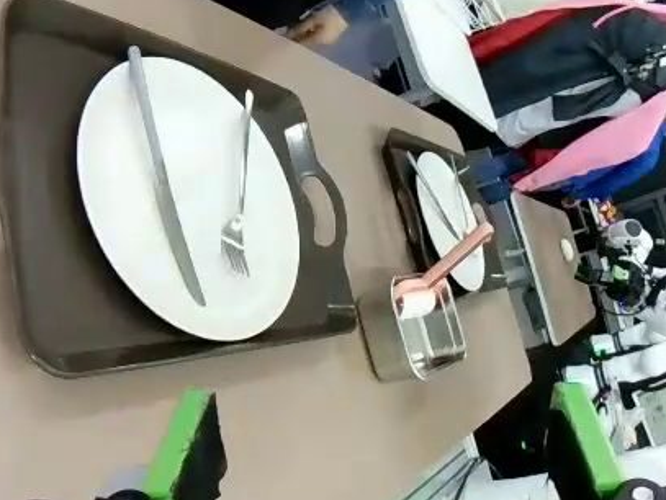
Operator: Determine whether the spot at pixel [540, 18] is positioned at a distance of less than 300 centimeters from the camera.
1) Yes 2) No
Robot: 1) Yes
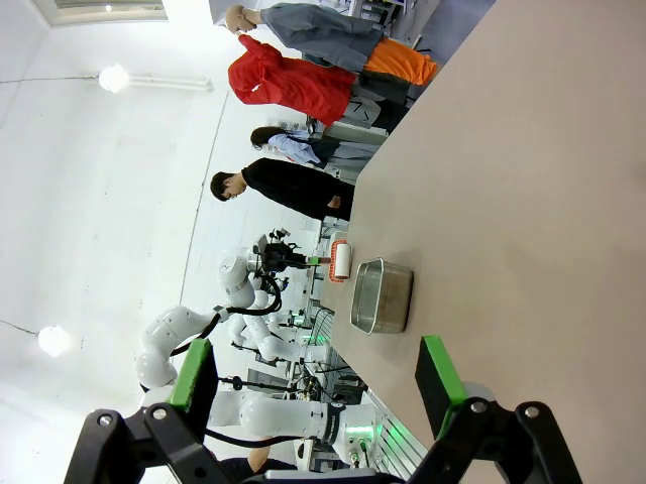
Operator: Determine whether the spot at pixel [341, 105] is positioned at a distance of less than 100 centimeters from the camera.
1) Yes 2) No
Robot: 2) No
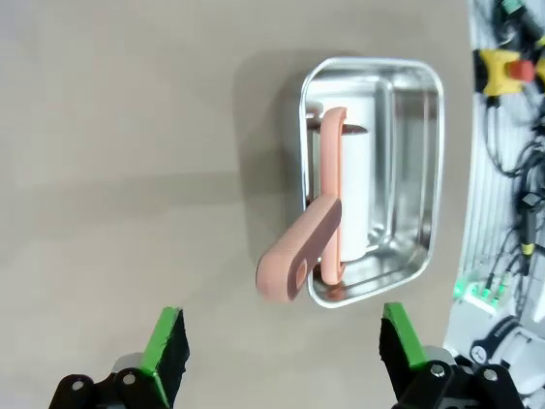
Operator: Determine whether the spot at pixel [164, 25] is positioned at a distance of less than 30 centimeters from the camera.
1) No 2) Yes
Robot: 2) Yes
